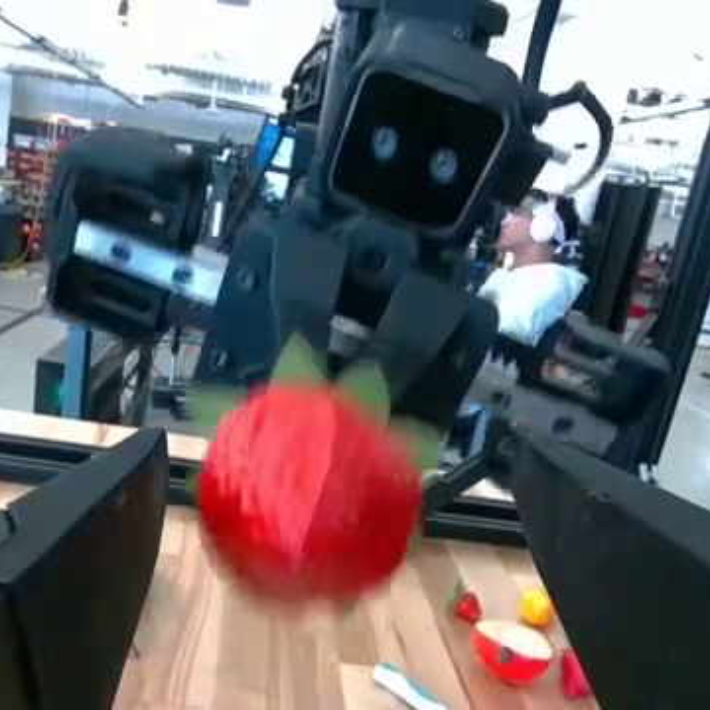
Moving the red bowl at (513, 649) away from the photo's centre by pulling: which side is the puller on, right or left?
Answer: right
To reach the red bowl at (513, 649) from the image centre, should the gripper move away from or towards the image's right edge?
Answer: towards
